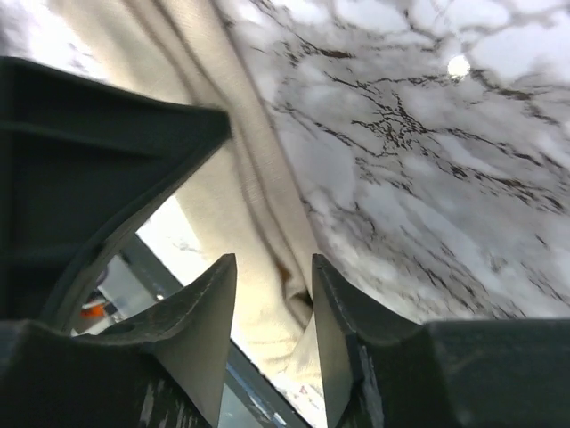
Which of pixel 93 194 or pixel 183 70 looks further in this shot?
pixel 183 70

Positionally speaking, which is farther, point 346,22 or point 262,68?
point 262,68

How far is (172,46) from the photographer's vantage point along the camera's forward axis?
154 millimetres

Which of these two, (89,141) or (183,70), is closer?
(89,141)

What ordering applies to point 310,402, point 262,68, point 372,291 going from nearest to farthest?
point 262,68 < point 372,291 < point 310,402

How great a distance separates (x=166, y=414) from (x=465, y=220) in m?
0.099

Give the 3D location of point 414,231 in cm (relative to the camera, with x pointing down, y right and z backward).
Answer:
(0.6, 4.7, -12.8)

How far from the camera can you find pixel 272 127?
15.2 centimetres

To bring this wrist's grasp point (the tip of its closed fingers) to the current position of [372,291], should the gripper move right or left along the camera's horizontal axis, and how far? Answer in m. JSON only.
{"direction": "right", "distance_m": 0.045}

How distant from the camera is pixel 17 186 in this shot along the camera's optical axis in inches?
4.17

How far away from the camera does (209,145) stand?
145 millimetres

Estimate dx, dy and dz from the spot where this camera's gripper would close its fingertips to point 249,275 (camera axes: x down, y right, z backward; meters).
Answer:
(0.012, -0.014, -0.039)

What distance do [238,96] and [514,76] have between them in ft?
0.338

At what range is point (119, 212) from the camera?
0.114 meters

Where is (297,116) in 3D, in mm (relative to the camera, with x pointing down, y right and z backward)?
(-39, 4, -139)

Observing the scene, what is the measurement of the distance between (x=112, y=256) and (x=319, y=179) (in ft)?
0.280

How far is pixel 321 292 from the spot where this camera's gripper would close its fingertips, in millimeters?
44

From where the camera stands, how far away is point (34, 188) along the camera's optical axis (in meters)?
0.108

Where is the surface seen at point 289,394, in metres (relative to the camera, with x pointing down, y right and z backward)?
(0.162, 0.001, -0.315)

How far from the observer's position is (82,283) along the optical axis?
10.6cm

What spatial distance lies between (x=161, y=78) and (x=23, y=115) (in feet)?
0.219

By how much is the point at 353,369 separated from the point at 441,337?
26 millimetres

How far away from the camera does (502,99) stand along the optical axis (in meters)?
0.088

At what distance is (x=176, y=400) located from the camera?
0.224 feet

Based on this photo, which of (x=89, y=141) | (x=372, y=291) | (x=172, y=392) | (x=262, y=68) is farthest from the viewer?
(x=372, y=291)

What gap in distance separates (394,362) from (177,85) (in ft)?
0.512

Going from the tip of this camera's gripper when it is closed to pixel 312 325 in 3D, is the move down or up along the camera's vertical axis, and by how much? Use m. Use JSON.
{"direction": "down", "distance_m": 0.037}
